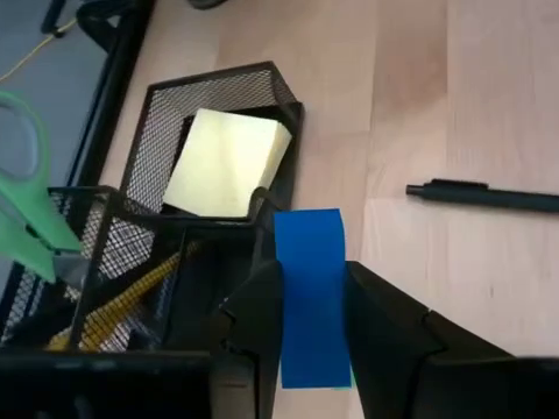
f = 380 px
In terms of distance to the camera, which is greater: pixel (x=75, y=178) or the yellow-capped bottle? Not found.
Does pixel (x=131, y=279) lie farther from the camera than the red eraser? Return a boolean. No red eraser visible.
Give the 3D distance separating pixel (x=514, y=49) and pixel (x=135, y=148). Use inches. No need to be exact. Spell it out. Ten inches.
